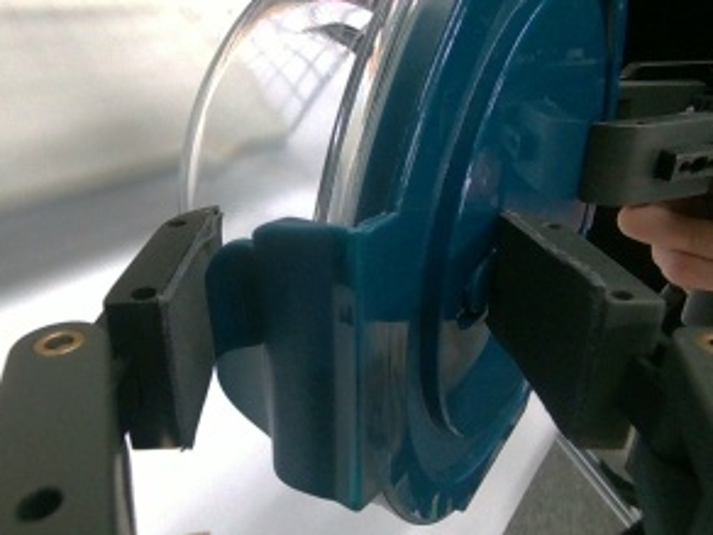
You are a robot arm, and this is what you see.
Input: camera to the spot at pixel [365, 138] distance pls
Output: 3.6 in.
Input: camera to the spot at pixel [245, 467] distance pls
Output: 9.9 in.
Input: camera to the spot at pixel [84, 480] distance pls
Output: 2.0 in.
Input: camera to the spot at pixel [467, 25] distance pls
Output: 3.5 in.
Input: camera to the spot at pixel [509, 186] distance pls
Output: 4.5 in.
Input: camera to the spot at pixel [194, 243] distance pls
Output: 3.6 in.
